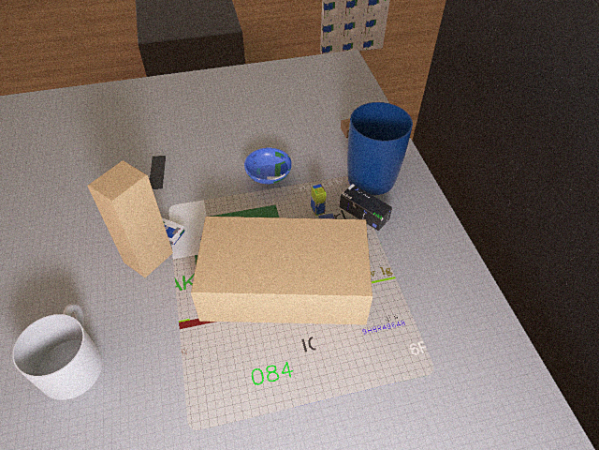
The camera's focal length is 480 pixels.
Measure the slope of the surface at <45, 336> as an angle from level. 90 degrees
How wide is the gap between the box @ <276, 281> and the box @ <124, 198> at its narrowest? 6 centimeters
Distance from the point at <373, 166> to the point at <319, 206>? 11 centimeters
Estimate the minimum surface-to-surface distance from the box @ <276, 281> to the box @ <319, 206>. 7 centimeters
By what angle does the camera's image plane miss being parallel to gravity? 50 degrees
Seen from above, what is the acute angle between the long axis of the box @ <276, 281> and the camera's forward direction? 89 degrees
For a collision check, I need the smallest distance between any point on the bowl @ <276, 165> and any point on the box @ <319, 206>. 7 centimeters
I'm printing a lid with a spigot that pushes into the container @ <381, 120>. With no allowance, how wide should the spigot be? 9 centimeters
